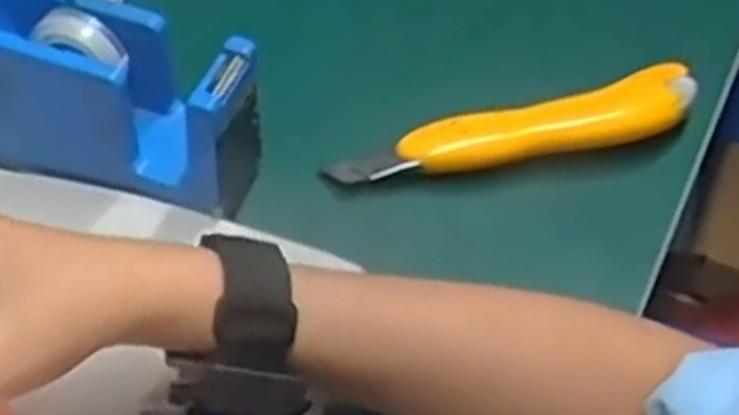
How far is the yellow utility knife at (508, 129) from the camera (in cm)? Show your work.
Edges: (330, 182), (696, 89)
Actual size parallel to the image plane ~ 17.4 cm
Size in the image = sqrt((696 - 330)**2 + (182 - 89)**2) = 378 px
Focal length ~ 1060 px
Distance from the camera = focal length * actual size / size in the image = 1060 * 17.4 / 378 = 48.8 cm
